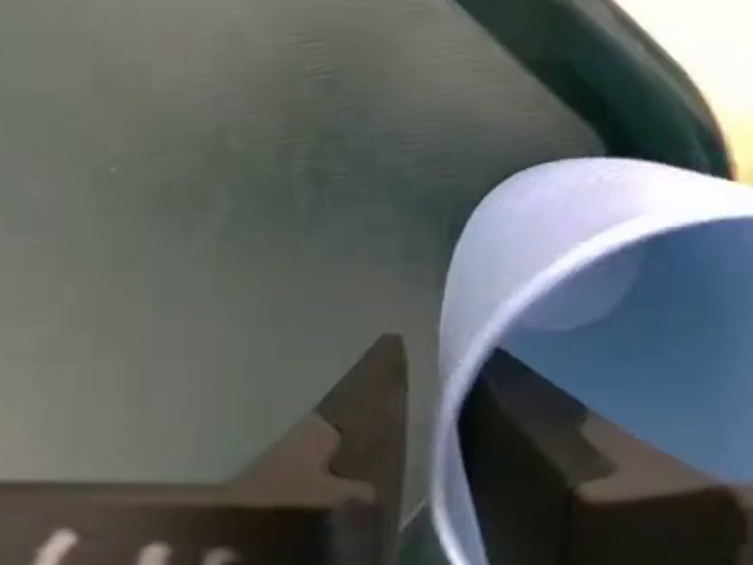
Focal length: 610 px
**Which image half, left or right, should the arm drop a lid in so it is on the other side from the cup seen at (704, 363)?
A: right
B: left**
B: left

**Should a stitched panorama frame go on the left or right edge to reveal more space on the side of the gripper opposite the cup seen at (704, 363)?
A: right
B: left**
B: left

